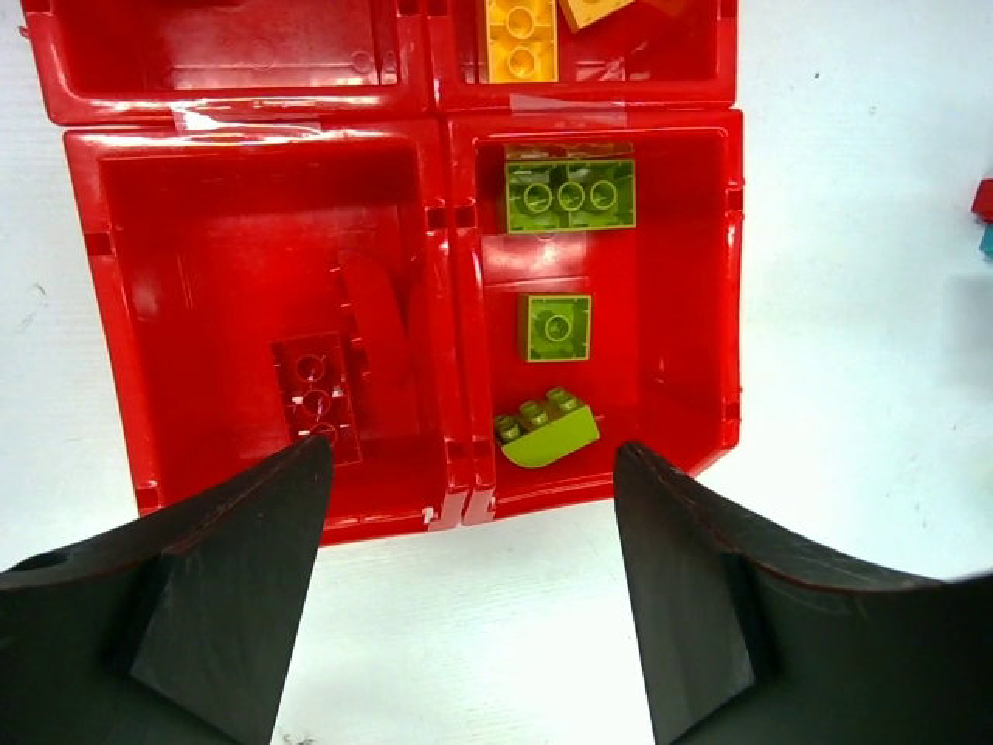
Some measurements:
1. Considering only the image's vertical axis, to reach the yellow brick at 520,34, which way does the long brick at 570,194 need to move?
up
2. From the wrist camera's view, toward which side should the long brick at 570,194 be moved to get in line with the gripper?
left
3. In the image, does the yellow brick at 520,34 appear up or down from the small square brick at 554,326?
up
4. Do your fingertips sit left of the small square brick at 554,326? Yes or no?
yes
5. To get to the yellow brick at 520,34 in this view, which way must the dark red brick at 318,396 slide, left or right?
right
6. which way does the yellow brick at 520,34 move in the image to get to the dark red brick at 318,396, up or down?
down
